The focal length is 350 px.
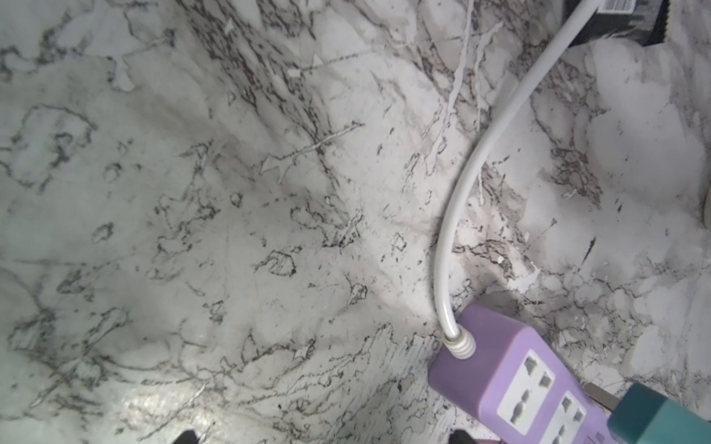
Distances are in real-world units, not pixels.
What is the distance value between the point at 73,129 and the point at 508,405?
0.644 ft

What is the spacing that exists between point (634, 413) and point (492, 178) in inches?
4.60

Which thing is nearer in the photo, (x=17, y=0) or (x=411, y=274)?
(x=17, y=0)

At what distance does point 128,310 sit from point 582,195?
0.25 metres

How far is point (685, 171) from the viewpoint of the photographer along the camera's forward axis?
30.7 centimetres

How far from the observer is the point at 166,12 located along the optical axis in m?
0.10

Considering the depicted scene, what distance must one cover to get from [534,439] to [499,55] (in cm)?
17.9

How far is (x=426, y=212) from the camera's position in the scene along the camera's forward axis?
16.3 cm

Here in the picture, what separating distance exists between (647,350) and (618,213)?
146 mm

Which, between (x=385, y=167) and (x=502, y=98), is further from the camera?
(x=502, y=98)

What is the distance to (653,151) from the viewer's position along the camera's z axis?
27.2 centimetres

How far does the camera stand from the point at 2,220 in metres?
0.08

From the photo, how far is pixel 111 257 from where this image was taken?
96mm

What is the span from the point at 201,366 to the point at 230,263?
0.04 meters

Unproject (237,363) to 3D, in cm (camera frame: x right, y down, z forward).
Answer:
(-4.4, 4.9, 12.0)

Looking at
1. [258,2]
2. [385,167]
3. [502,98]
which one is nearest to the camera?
[258,2]

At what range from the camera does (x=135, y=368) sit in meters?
0.10

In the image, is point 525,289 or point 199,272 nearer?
point 199,272

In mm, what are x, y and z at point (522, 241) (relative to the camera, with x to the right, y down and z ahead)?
(91, 11, 205)

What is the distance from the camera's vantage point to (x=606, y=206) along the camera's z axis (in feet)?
0.82

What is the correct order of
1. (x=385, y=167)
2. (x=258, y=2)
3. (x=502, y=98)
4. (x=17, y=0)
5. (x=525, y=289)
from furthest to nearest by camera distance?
(x=525, y=289), (x=502, y=98), (x=385, y=167), (x=258, y=2), (x=17, y=0)

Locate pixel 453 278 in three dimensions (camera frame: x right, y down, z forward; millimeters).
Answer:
(48, 27, 178)

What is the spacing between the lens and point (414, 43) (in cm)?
14.8
